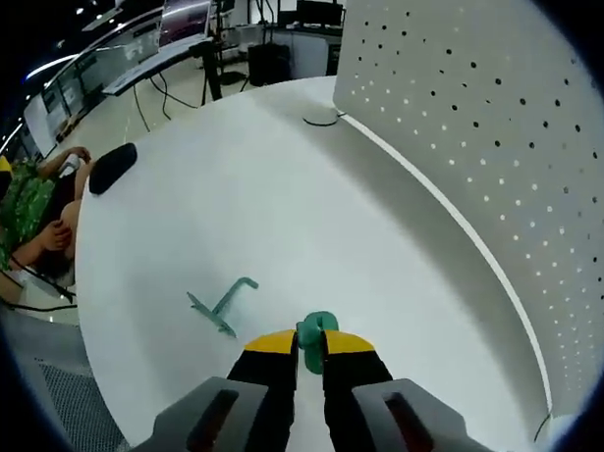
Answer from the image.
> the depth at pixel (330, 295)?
0.145 m
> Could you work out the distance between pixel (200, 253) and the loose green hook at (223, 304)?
0.052 m
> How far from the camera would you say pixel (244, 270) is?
0.153 m
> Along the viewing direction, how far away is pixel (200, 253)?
0.158 m
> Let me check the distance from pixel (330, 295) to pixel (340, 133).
0.205 m
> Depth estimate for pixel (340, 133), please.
0.252 m
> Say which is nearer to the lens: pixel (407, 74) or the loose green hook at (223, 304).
the loose green hook at (223, 304)
